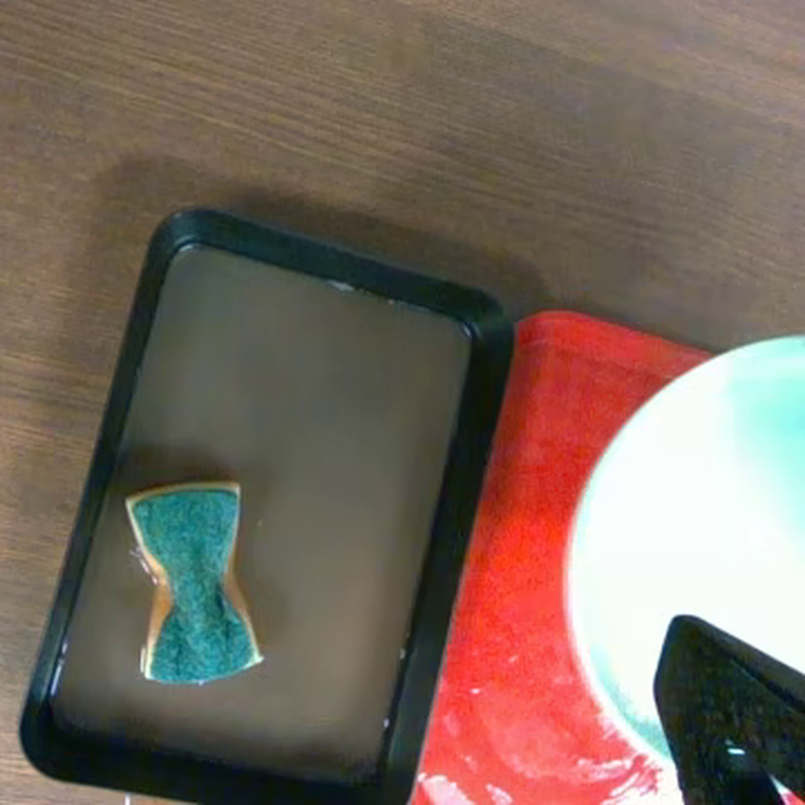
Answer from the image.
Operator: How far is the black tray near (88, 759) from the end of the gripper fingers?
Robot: ~0.296 m
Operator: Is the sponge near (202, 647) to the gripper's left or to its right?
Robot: Left
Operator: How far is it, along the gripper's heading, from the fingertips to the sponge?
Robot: ~0.187 m
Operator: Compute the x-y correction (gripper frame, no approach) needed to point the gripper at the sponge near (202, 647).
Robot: 0.049 m to the left, 0.183 m down
